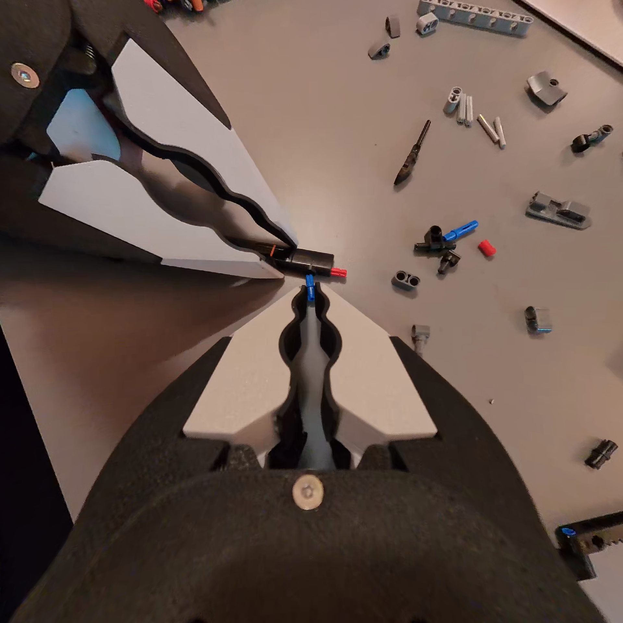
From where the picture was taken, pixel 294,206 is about seventeen centimetres away.
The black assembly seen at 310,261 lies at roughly sixteen centimetres from the camera.
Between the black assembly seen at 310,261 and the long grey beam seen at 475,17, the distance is twenty-five centimetres.
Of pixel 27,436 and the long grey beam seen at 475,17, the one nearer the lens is pixel 27,436.
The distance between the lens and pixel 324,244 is seventeen centimetres.
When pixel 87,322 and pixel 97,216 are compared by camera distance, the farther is pixel 87,322.
